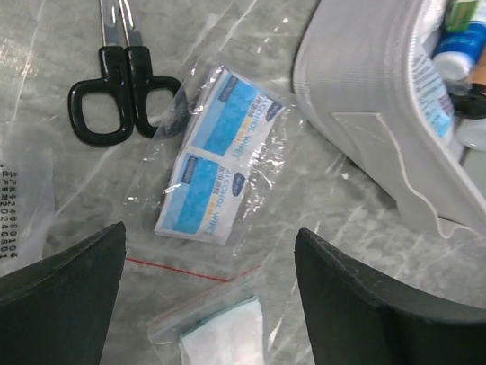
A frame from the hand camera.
What is the remaining forward travel for the fingers to reach the orange-brown bottle seen at column 481, row 103? Tell me briefly.
Around 17.2 centimeters to go.
Would the gripper have to move left or right to meet the orange-brown bottle seen at column 481, row 103? Answer in a sentence.
I'd say right.
